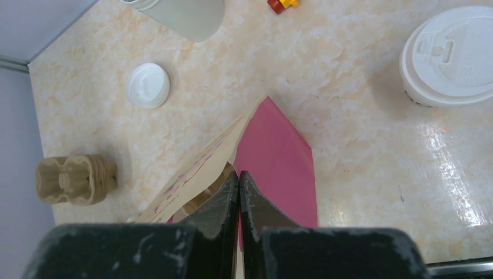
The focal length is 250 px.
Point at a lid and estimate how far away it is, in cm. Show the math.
Location: (147, 85)
Endpoints: (142, 106), (154, 64)
Size in pixels = sqrt((154 - 142)^2 + (106 - 64)^2) = 44 px
Physical size ≈ 8.8 cm
Depth = focal length * physical size / size in pixels = 250 * 8.8 / 44 = 50.0 cm
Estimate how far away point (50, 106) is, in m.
0.70
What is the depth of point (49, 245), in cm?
3.2
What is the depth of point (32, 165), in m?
0.73
